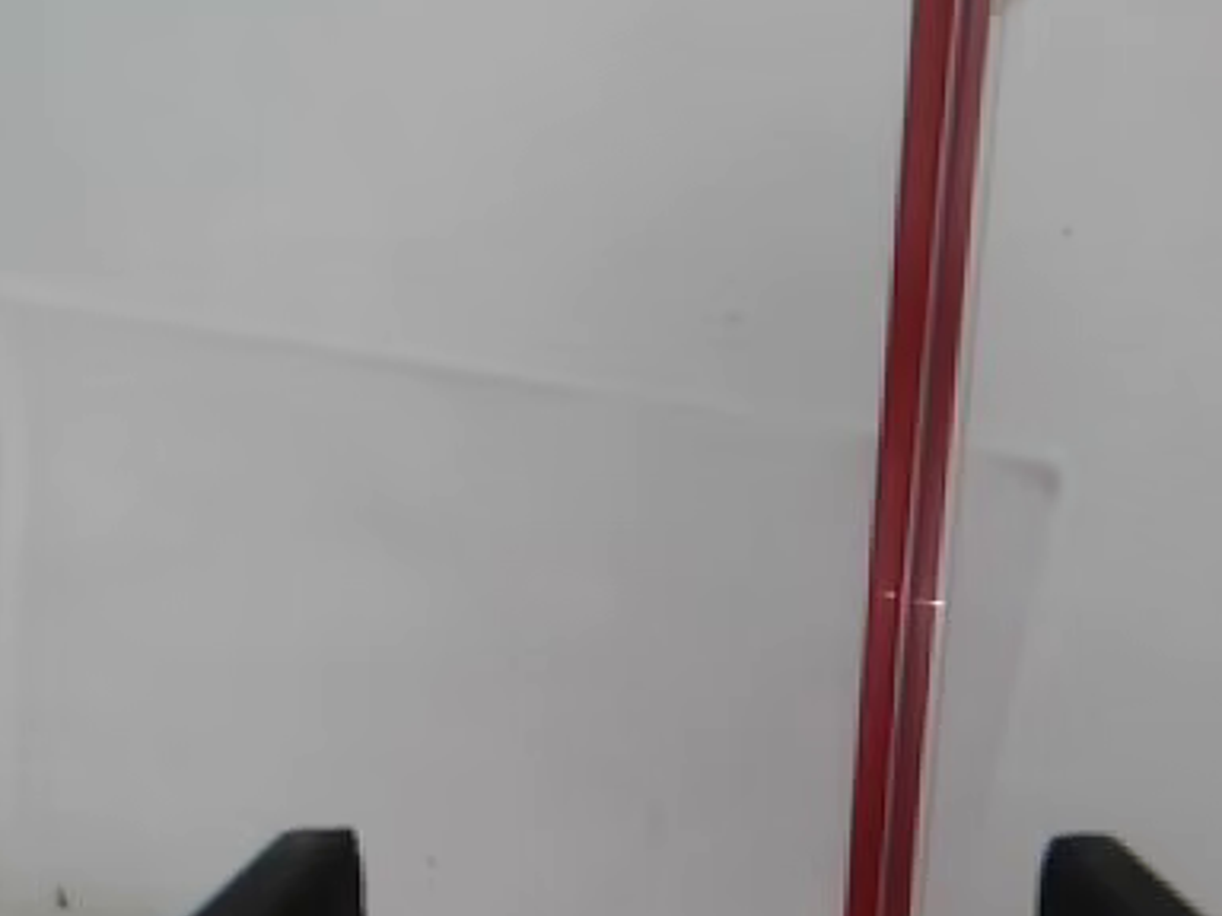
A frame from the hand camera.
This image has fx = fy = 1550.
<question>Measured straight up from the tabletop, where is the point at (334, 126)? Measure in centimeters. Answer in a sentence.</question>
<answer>Relative to the tabletop, the height of the point at (334, 126) is 0.0cm.</answer>
